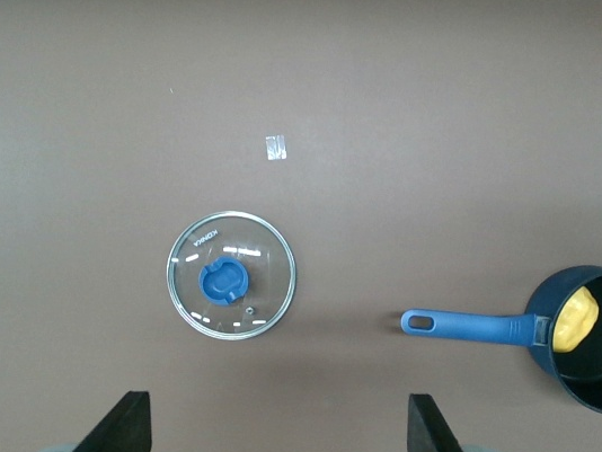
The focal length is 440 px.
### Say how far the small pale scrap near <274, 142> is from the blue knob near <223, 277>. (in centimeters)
approximately 18.9 centimeters

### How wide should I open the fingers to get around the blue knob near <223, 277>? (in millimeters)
approximately 62 millimeters

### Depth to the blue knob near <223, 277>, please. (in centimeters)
approximately 55.7 centimeters

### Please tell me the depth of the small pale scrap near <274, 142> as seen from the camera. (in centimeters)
approximately 58.0 centimeters

